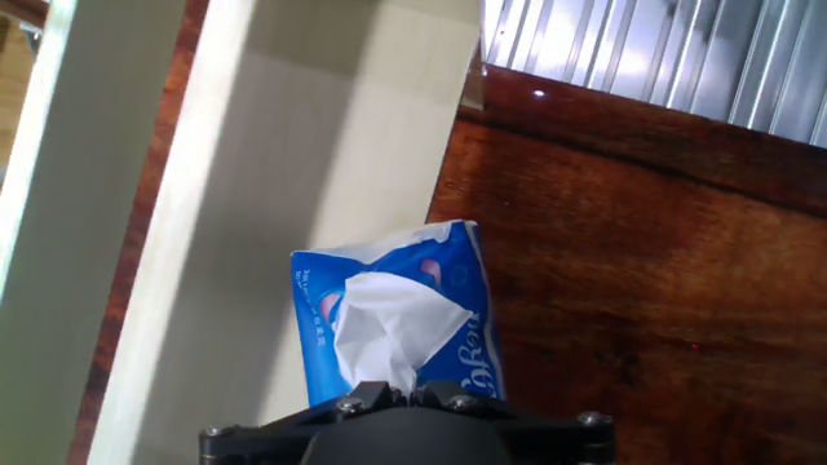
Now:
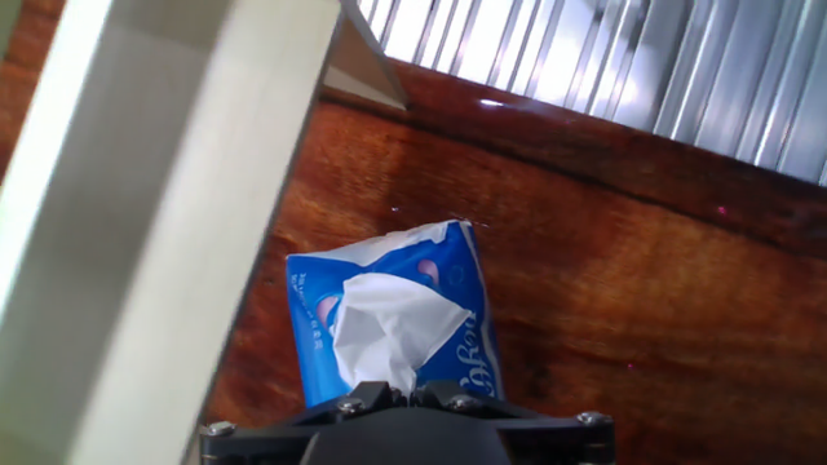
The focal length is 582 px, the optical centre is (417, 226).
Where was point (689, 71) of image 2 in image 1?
[763, 59]
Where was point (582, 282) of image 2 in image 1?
[667, 271]
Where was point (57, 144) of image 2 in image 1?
[206, 175]
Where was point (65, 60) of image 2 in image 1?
[207, 92]
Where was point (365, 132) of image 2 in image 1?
hidden
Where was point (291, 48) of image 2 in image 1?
[433, 72]
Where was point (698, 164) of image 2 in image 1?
[776, 152]
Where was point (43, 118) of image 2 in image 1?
[189, 150]
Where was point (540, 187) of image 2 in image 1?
[621, 181]
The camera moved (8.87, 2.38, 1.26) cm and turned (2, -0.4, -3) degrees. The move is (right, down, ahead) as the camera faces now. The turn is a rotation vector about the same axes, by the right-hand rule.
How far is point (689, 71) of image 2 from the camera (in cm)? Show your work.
In image 1: (763, 59)
Lens distortion: small
Corrected for the turn = (763, 59) rotated by (-2, 0.4, 3) degrees = (773, 98)
Parallax in x = 773 - 689 = 84 px
Pixels from centre = 773 - 417 = 356 px
Depth = (focal length * move right - pixels from centre * move ahead) / parallax = (582 * 8.87 - 356 * 1.26) / 84 = (5162.34 - 448.56) / 84 = 4713.78 / 84 = 56.1 cm
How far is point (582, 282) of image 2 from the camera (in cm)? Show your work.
In image 1: (667, 271)
Lens distortion: small
Corrected for the turn = (667, 271) rotated by (-2, 0.4, 3) degrees = (670, 305)
Parallax in x = 670 - 582 = 88 px
Pixels from centre = 670 - 417 = 253 px
Depth = (focal length * move right - pixels from centre * move ahead) / parallax = (582 * 8.87 - 253 * 1.26) / 88 = (5162.34 - 318.78) / 88 = 4843.56 / 88 = 55.0 cm
